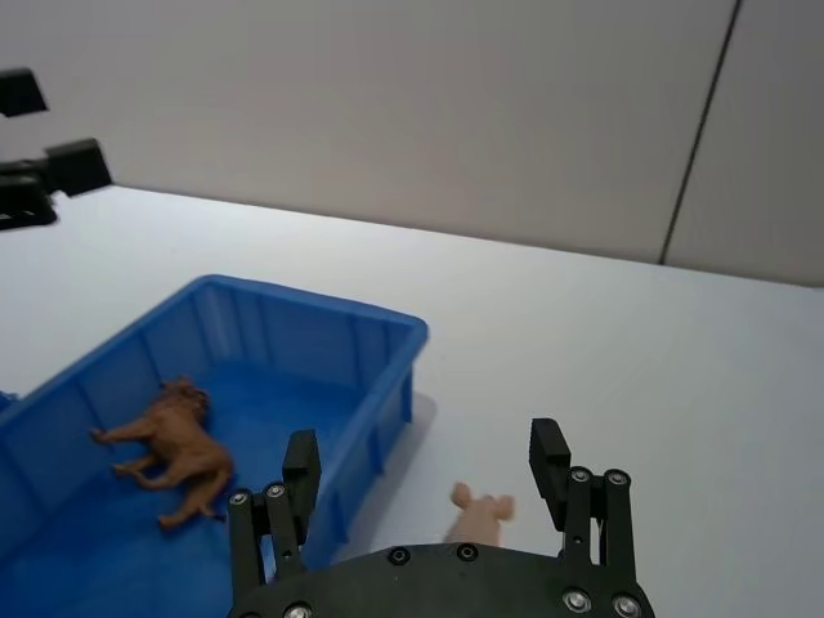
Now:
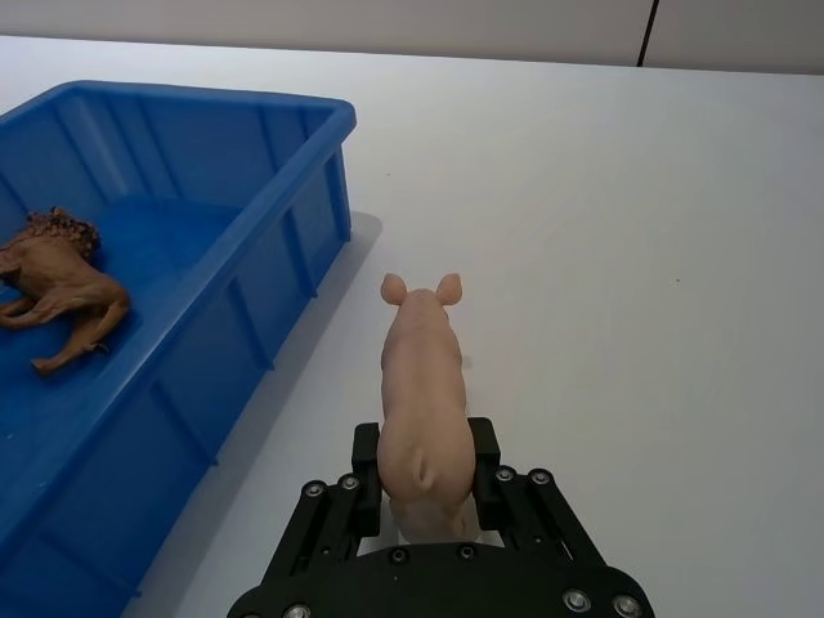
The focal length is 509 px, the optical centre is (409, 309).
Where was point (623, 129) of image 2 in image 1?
[646, 329]
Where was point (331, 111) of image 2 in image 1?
[410, 328]
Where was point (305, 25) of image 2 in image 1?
[379, 202]
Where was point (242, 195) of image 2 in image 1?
[325, 372]
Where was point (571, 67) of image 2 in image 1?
[602, 260]
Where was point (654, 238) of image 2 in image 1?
[669, 445]
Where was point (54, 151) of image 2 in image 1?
[186, 329]
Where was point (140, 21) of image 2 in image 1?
[243, 185]
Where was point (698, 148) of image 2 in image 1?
[711, 355]
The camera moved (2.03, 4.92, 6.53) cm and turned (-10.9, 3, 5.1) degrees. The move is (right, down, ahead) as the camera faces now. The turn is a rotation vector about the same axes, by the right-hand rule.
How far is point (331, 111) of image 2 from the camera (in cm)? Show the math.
In image 1: (410, 328)
Lens distortion: small
Corrected for the turn = (410, 328) rotated by (10.9, -3, -5.1) degrees = (380, 232)
Shift in y = 232 − 111 = 121 px
Pixels from centre = 232 − 309 = -77 px
Depth = (focal length × move down − pixels from centre × move ahead) / shift = (509 × 4.92 − (-77) × 6.53) / 121 = (2504.28 − (-502.81)) / 121 = 3007.09 / 121 = 24.9 cm
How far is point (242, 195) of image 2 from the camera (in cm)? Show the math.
In image 1: (325, 372)
Lens distortion: small
Corrected for the turn = (325, 372) rotated by (10.9, -3, -5.1) degrees = (300, 283)
Shift in y = 283 − 195 = 88 px
Pixels from centre = 283 − 309 = -26 px
Depth = (focal length × move down − pixels from centre × move ahead) / shift = (509 × 4.92 − (-26) × 6.53) / 88 = (2504.28 − (-169.78)) / 88 = 2674.06 / 88 = 30.4 cm
